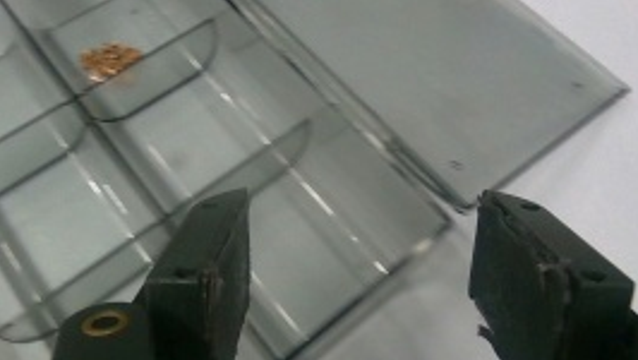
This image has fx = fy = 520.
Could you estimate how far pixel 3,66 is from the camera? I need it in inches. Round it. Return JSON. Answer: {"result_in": 9}
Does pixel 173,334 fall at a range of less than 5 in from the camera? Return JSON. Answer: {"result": true}
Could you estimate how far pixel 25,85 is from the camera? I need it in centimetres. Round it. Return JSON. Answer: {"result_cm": 21}
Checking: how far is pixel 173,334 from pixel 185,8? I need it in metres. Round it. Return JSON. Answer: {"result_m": 0.20}
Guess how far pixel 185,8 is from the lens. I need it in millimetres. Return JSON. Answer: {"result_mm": 237}
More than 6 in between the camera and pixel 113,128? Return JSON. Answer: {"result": true}
